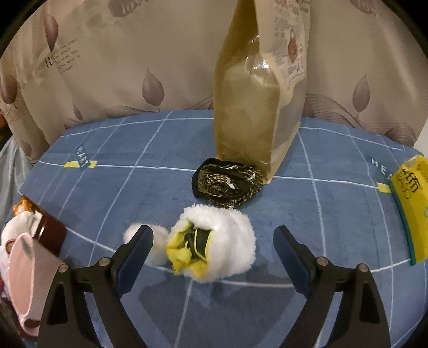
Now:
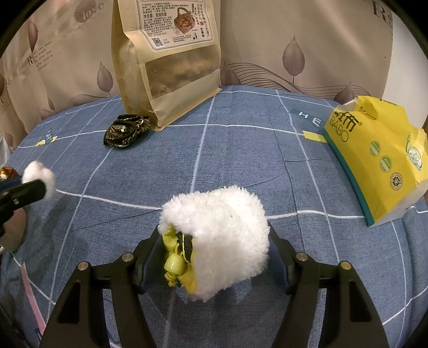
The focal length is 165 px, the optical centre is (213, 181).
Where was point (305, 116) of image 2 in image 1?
[376, 163]
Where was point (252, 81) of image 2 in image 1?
[324, 114]
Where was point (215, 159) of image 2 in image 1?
[334, 226]
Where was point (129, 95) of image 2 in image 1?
[231, 135]
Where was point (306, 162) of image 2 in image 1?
[384, 219]
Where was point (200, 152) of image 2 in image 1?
[322, 220]
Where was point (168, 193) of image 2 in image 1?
hidden
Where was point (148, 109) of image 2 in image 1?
[261, 159]
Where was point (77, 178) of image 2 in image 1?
hidden
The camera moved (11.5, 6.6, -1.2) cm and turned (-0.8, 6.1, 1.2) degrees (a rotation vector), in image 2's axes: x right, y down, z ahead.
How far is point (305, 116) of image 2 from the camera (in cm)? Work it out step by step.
Match in image 1: (376, 163)
Lens distortion: too large to triangulate
Depth by eye ≈ 22.3 cm
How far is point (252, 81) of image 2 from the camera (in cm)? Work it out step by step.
Match in image 1: (324, 114)
Lens distortion: too large to triangulate
Depth by eye ≈ 29.9 cm
